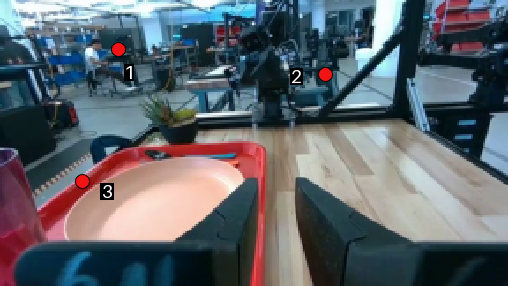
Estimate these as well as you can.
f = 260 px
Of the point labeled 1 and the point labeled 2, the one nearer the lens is the point labeled 2.
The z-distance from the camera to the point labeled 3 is 0.48m.
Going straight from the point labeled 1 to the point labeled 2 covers 4.42m.
